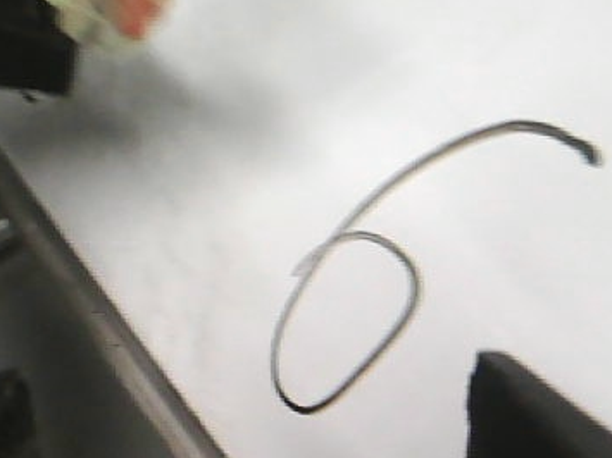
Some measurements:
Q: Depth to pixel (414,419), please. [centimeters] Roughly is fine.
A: 26 cm.
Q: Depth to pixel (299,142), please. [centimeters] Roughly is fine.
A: 28 cm.
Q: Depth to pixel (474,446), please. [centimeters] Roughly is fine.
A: 11 cm.
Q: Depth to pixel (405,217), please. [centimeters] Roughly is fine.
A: 25 cm.
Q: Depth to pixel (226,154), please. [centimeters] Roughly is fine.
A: 30 cm.
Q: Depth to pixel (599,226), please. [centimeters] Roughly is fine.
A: 22 cm.
